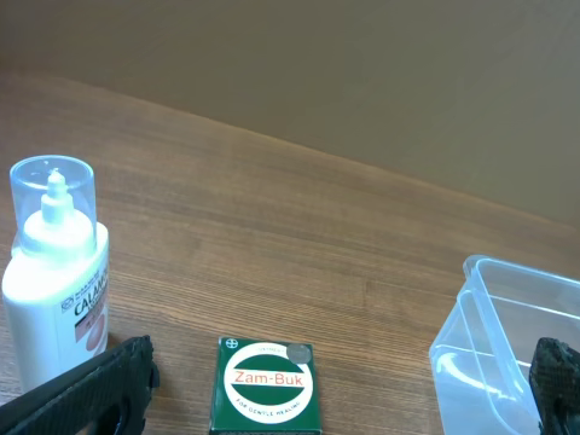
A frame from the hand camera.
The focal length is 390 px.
Nudging the container at <520, 306> so it sits further from the image's vertical centre line means moving it which way, right or left?
[A] right [B] left
[A] right
Starting from the middle of the photo, should the arm slide left or right to touch the container at <520, 306>?
[A] right [B] left
[A] right
